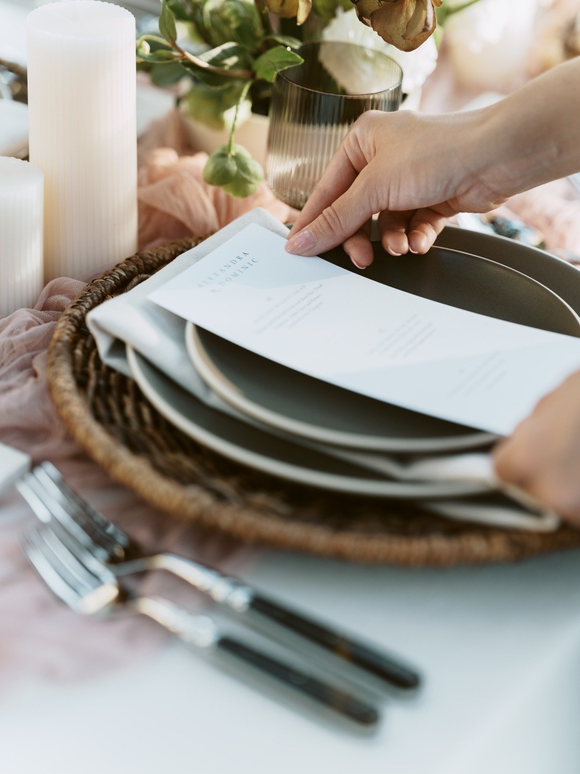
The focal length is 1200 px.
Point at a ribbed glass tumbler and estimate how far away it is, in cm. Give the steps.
Location: (323, 111)
Edges: (269, 185), (368, 49)
Apparent size = √((368 - 269)² + (185 - 49)²) = 168 px
True size ≈ 11.8 cm
Depth = focal length × true size / apparent size = 1200 × 11.8 / 168 = 84.3 cm
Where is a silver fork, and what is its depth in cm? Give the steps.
Location: (199, 576)
Edges: (19, 487), (415, 685)
Apparent size = √((415 - 19)² + (685 - 487)²) = 443 px
True size ≈ 19.8 cm
Depth = focal length × true size / apparent size = 1200 × 19.8 / 443 = 53.6 cm
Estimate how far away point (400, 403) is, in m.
0.56
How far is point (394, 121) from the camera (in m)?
0.74
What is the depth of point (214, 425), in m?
0.56
